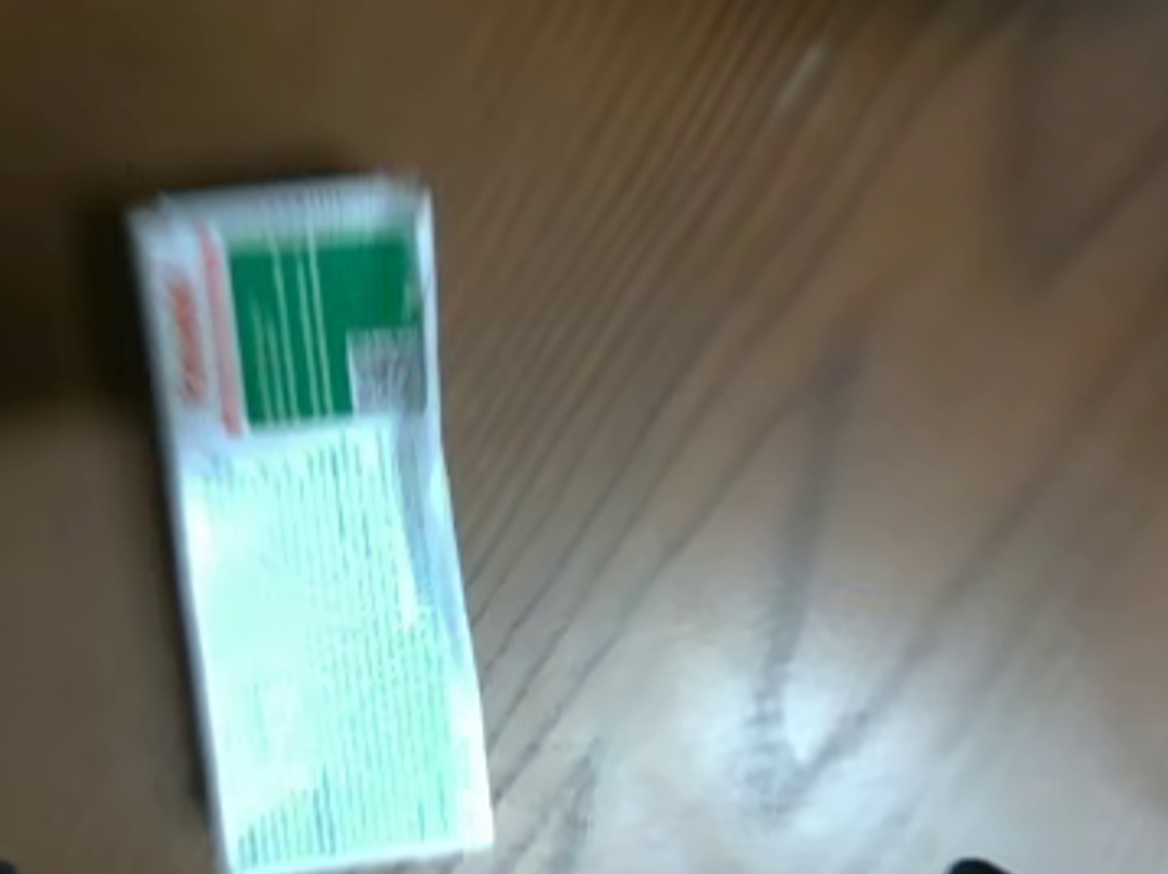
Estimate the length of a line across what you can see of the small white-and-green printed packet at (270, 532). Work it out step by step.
True size ≈ 5.0 cm
Edge pixels: (168, 546), (450, 509)
Apparent size = √((450 − 168)² + (546 − 509)²) = 284 px
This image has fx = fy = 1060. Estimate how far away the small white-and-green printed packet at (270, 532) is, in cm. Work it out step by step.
Distance from the camera = focal length × true size ÷ apparent size = 1060 × 5.0 ÷ 284 = 18.7 cm
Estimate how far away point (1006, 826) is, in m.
0.266
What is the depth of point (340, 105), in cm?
20.4
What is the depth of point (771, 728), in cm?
24.5
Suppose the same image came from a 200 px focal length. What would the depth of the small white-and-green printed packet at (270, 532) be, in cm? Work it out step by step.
Distance from the camera = focal length × true size ÷ apparent size = 200 × 5.0 ÷ 284 = 3.5 cm
